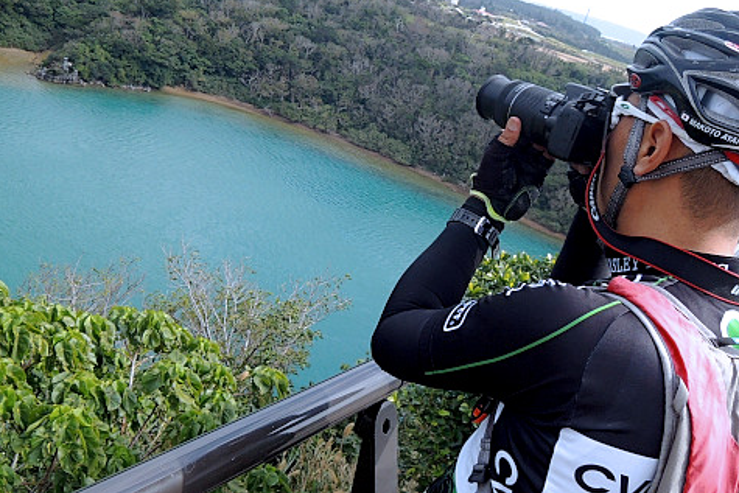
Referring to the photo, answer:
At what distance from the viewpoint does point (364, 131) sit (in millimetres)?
37643

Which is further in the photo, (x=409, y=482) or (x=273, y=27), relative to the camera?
(x=273, y=27)

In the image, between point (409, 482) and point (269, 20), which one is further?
point (269, 20)

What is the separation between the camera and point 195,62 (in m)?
39.7

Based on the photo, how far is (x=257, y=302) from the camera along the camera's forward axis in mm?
12422

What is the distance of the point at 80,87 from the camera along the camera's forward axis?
33.3 meters

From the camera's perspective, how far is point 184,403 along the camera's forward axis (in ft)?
7.94

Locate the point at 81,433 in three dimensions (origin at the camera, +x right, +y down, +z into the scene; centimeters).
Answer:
(-76, 49, 196)

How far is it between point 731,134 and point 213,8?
50.3 metres

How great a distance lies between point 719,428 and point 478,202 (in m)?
0.45

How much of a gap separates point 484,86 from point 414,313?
529 millimetres

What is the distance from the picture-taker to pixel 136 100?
34.4m

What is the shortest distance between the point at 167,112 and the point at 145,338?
107 feet

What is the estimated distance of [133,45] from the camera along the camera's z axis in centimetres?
3741

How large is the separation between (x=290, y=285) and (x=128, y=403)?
18.4 meters

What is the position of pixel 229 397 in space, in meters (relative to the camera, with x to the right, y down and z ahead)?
(-0.46, 0.50, 2.48)

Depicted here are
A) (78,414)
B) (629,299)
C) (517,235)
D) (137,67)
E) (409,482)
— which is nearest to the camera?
(629,299)

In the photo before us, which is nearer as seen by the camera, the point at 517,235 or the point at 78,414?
the point at 78,414

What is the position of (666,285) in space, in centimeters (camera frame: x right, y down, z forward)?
(33, 4, 90)

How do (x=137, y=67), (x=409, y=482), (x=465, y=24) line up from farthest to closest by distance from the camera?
1. (x=465, y=24)
2. (x=137, y=67)
3. (x=409, y=482)

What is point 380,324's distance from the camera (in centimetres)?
97

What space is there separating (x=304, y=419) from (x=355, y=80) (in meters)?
41.4

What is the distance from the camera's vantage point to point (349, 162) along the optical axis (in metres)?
33.7
